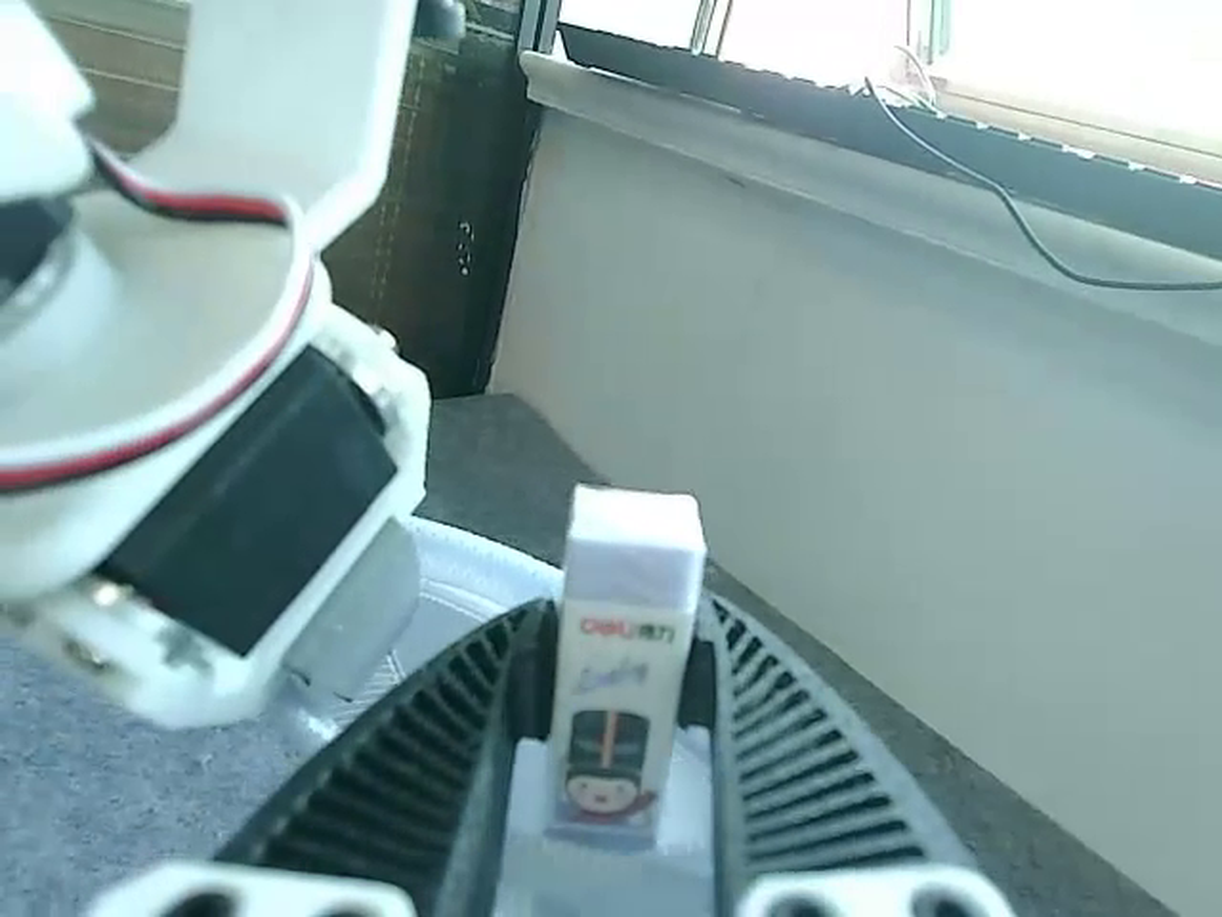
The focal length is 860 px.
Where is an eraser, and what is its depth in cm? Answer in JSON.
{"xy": [625, 696], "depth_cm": 11.2}
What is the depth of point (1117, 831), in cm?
40.5
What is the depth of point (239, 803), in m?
0.320
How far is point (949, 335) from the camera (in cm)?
43.0
